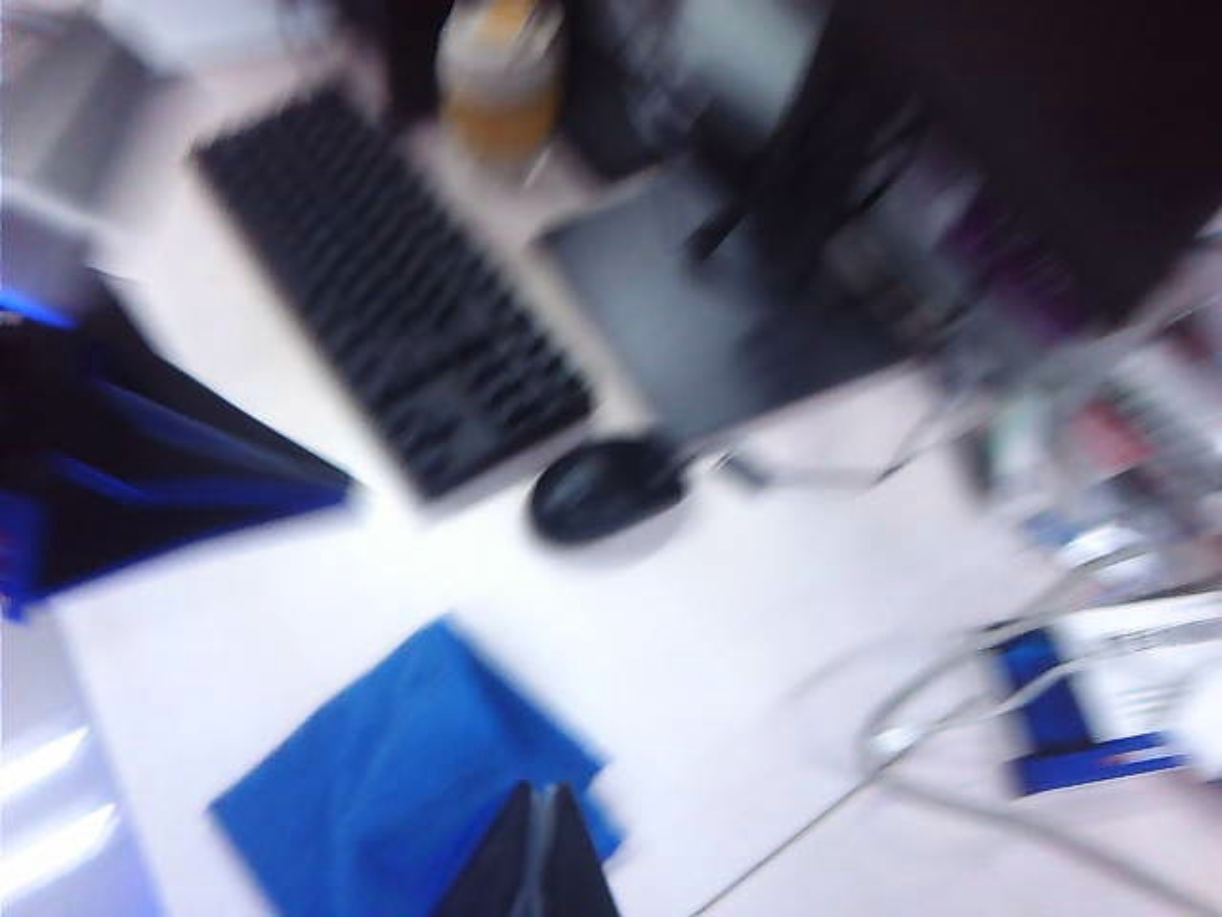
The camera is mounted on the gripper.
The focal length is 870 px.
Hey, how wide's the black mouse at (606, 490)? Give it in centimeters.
6.1 cm.
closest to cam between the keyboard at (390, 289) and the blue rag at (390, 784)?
The blue rag.
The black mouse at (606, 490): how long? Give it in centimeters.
10.5 cm.
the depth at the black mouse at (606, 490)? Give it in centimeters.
54.0 cm.
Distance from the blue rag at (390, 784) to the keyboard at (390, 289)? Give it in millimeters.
337 mm.
